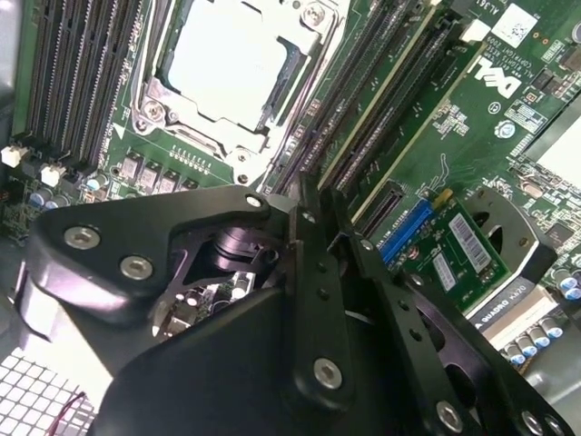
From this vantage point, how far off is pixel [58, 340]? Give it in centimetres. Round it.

7 cm.

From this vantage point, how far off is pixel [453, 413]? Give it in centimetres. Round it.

7 cm.

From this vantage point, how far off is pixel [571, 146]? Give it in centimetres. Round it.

15 cm.

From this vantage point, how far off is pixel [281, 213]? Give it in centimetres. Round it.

13 cm.

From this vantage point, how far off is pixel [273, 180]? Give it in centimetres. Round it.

18 cm.

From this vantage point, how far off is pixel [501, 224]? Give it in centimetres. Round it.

13 cm.

